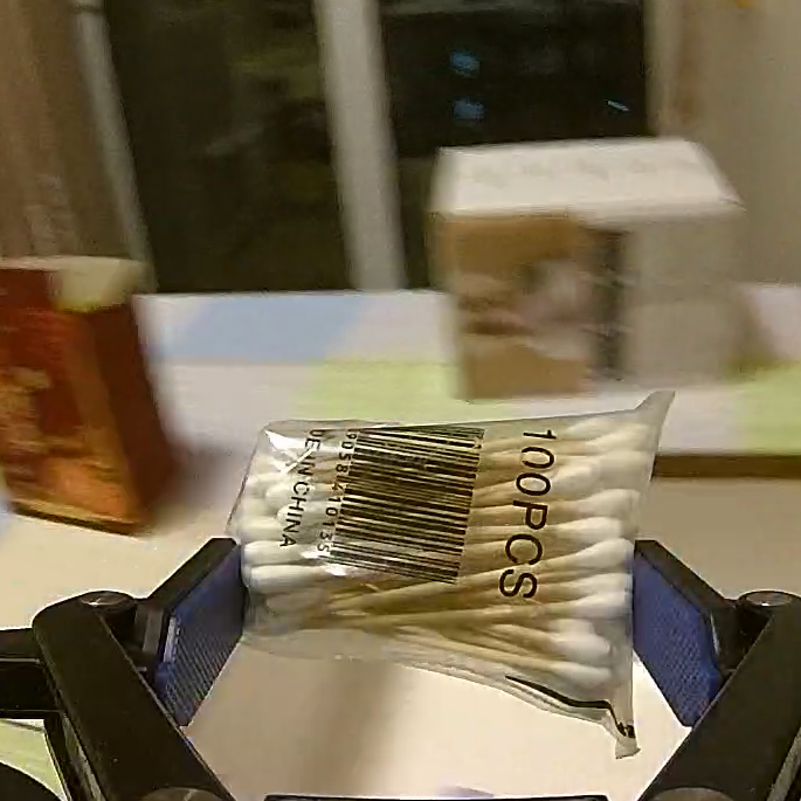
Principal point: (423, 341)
Q1. What are the coordinates, in cm, of the cotton swab pack in a camera-centered frame with axes x forward, y left, z up?
A1. (13.4, -0.6, -3.1)

